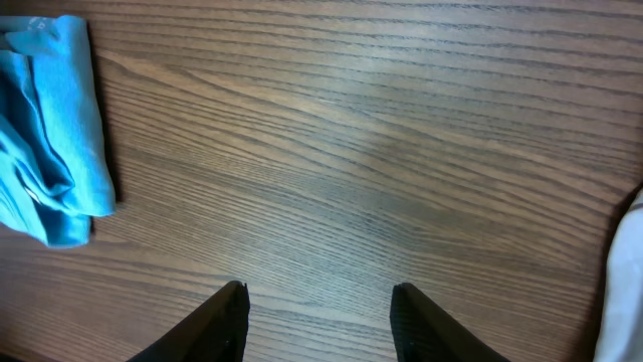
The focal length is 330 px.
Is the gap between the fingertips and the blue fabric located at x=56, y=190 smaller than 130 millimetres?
No.
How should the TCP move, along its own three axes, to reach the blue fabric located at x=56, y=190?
214 millimetres left; 46 millimetres down; 161 millimetres forward.
